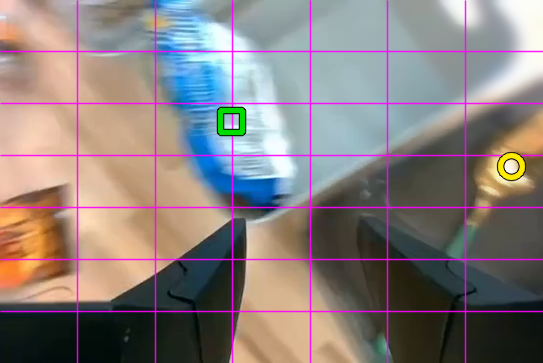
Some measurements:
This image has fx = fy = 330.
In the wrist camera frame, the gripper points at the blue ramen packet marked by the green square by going up.
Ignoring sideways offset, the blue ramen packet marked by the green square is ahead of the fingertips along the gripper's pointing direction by 0.081 meters.
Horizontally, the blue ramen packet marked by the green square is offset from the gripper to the left.
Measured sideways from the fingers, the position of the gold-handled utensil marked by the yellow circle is 0.151 meters to the right.
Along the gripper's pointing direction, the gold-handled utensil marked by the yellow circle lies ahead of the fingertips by 0.117 meters.
